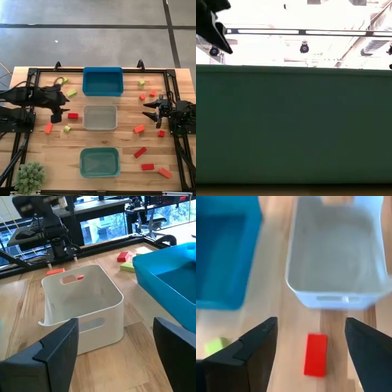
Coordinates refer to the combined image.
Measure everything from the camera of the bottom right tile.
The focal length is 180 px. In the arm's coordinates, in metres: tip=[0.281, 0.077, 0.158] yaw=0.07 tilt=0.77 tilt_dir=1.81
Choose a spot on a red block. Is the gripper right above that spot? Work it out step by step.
Red block: at (316, 354)
Spot straight below the gripper: (323, 352)
Error right in the picture: about -0.011 m
Error up in the picture: about -0.002 m
Picture right, in the arm's axes = (cos(yaw), sin(yaw)) = (cos(0.07), sin(0.07)) = (0.998, 0.070)
Picture up, in the arm's axes = (-sin(yaw), cos(yaw)) = (-0.070, 0.998)
Move = error right * picture right + error up * picture up = -0.011 * (0.998, 0.070) + (-0.002) * (-0.070, 0.998) = (-0.011, -0.003) m
Goal = tip + move = (0.281, 0.077) + (-0.011, -0.003) = (0.270, 0.074) m
Length of the move = sqrt((-0.011)^2 + (-0.003)^2) = 0.011 m
Lined up (within 0.02 m)? 0.011 < 0.02, so yes
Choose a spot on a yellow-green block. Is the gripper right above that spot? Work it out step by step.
Yellow-green block: at (217, 345)
Spot straight below the gripper: (323, 352)
Error right in the picture: about -0.172 m
Error up in the picture: about 0.012 m
Picture right, in the arm's axes = (cos(yaw), sin(yaw)) = (cos(0.07), sin(0.07)) = (0.998, 0.070)
Picture up, in the arm's axes = (-sin(yaw), cos(yaw)) = (-0.070, 0.998)
Move = error right * picture right + error up * picture up = -0.172 * (0.998, 0.070) + 0.012 * (-0.070, 0.998) = (-0.172, 0.000) m
Goal = tip + move = (0.281, 0.077) + (-0.172, 0.000) = (0.109, 0.077) m
Length of the move = sqrt((-0.172)^2 + 0.000^2) = 0.172 m
Lined up (within 0.02 m)? 0.172 >= 0.02, so no
